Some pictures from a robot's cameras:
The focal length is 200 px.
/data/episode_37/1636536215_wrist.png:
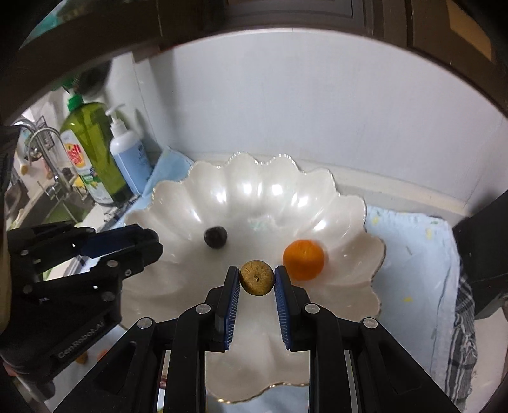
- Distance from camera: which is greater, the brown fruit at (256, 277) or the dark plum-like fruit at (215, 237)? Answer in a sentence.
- Comparing the dark plum-like fruit at (215, 237) and the brown fruit at (256, 277), the more distant object is the dark plum-like fruit.
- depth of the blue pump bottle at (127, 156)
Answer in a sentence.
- Measured from the camera, the blue pump bottle at (127, 156) is 26.7cm away.
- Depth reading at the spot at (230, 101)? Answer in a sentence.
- From where the picture was taken, the spot at (230, 101) is about 23.0cm away.
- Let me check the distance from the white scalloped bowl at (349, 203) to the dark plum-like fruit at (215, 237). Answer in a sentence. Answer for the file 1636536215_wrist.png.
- A straight line from the white scalloped bowl at (349, 203) to the dark plum-like fruit at (215, 237) would be 16.1cm long.
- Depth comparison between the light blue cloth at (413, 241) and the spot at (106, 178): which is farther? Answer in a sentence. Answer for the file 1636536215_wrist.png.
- Ranking the light blue cloth at (413, 241) and the spot at (106, 178) by depth, the farther comes out as the spot at (106, 178).
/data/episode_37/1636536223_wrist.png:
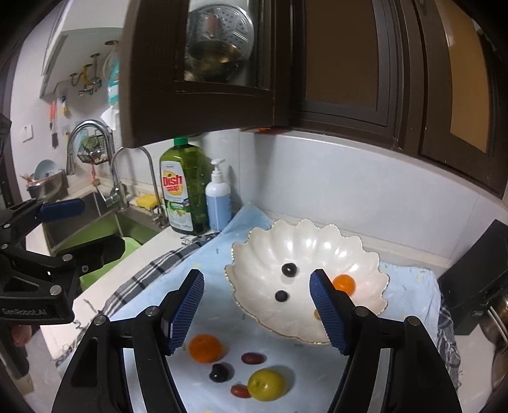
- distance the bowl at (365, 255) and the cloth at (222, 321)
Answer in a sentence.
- The distance from the bowl at (365, 255) to the cloth at (222, 321) is 29.4cm.
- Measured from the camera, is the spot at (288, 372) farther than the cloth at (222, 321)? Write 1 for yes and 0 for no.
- 0
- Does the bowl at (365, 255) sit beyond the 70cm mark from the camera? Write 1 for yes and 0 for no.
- 0
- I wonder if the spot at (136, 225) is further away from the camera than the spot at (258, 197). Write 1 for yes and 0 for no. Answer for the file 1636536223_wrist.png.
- 1
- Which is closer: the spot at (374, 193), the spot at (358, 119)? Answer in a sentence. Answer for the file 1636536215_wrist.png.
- Of the spot at (374, 193) and the spot at (358, 119), the shallower in depth is the spot at (358, 119).
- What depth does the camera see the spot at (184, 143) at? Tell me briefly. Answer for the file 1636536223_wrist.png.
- The spot at (184, 143) sits 40.1cm from the camera.
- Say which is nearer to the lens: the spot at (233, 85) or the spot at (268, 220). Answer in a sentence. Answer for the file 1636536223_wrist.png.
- Between the spot at (233, 85) and the spot at (268, 220), the lens is nearest to the spot at (233, 85).
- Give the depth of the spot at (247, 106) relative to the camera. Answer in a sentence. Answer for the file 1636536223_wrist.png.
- The estimated depth of the spot at (247, 106) from the camera is 28.6cm.
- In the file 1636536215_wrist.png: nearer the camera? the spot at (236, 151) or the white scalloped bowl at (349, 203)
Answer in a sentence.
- Between the spot at (236, 151) and the white scalloped bowl at (349, 203), the lens is nearest to the white scalloped bowl at (349, 203).
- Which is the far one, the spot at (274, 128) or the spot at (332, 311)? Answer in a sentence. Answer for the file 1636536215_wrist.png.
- Seen from the camera, of the spot at (274, 128) and the spot at (332, 311) the further one is the spot at (274, 128).
